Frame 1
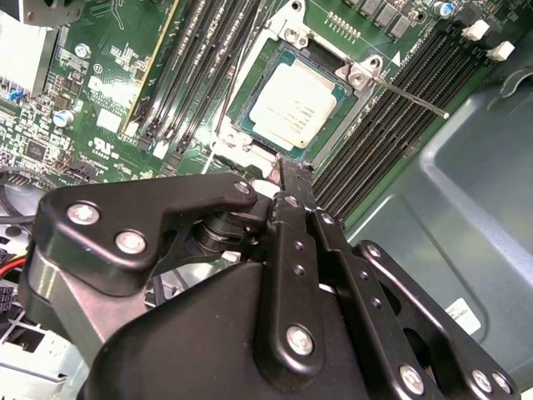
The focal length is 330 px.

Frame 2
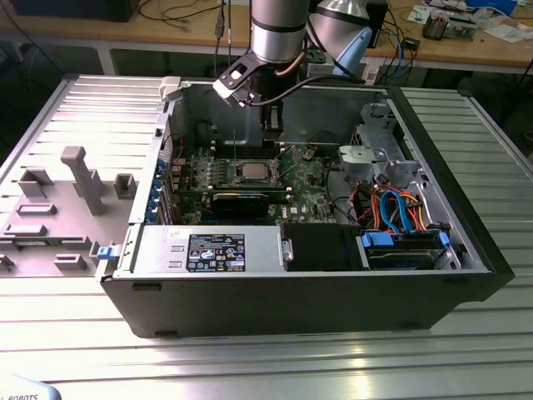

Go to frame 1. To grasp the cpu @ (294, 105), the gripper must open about 1.7 inches.
